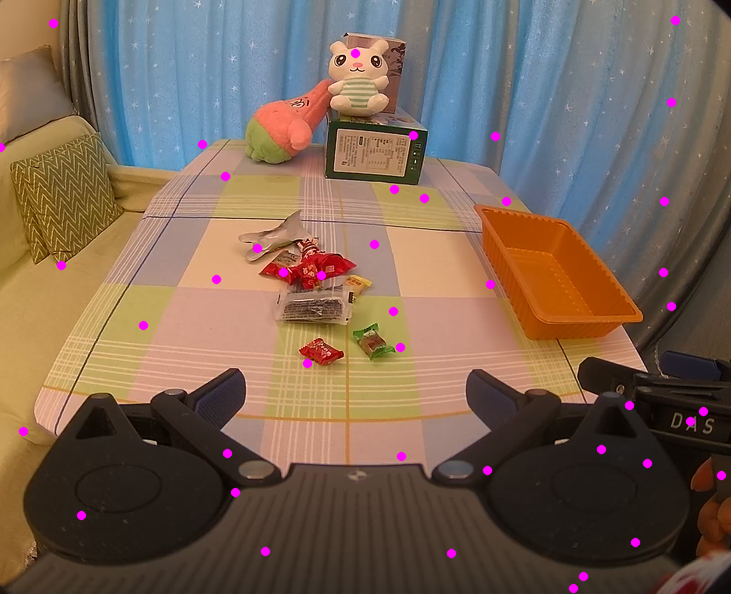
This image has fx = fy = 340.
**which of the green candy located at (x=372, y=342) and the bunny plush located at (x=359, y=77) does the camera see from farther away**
the bunny plush

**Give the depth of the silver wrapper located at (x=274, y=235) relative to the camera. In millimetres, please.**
roughly 480 mm

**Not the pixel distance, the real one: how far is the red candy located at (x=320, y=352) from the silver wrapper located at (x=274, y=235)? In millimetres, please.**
roughly 215 mm

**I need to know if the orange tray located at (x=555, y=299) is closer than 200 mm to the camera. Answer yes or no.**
no

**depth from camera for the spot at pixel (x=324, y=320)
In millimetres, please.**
roughly 371 mm

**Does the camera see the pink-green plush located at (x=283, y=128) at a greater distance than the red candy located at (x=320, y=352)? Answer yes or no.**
yes

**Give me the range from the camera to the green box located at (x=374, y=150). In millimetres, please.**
roughly 661 mm

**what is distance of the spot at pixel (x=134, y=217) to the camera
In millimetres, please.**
roughly 1105 mm

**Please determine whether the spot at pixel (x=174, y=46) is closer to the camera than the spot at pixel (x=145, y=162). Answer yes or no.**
yes

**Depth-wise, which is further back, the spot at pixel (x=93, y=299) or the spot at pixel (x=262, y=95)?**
the spot at pixel (x=262, y=95)

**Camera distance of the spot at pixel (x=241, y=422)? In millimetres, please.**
roughly 288 mm

